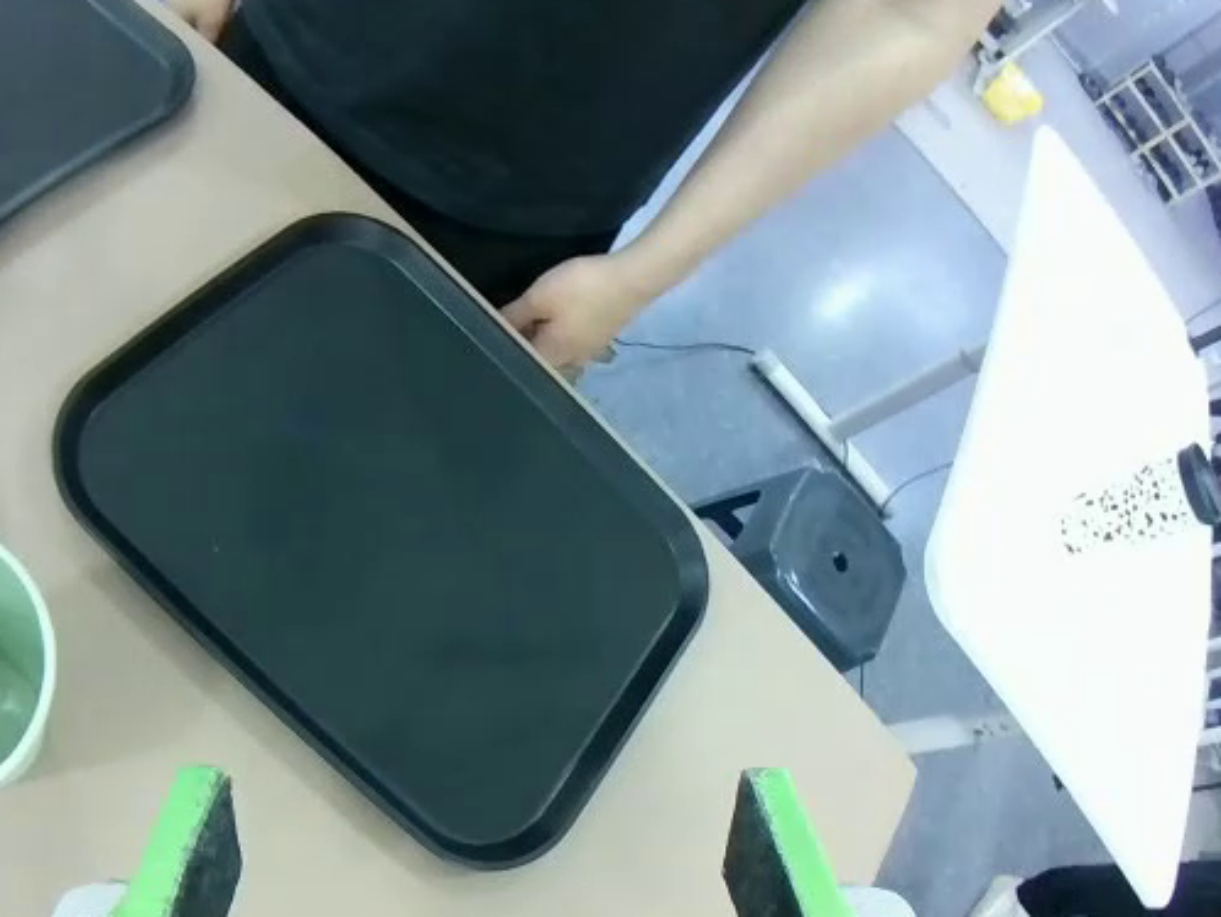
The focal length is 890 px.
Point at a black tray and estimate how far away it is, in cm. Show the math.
Pixel: (327, 459)
Endpoints: (172, 312), (619, 742)
Size in pixels = sqrt((619 - 172)^2 + (742 - 312)^2) = 620 px
Real size: about 34.2 cm
Depth = focal length * real size / size in pixels = 890 * 34.2 / 620 = 49.1 cm
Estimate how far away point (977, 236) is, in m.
2.728
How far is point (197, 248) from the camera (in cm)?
47.3
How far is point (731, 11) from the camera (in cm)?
42.6
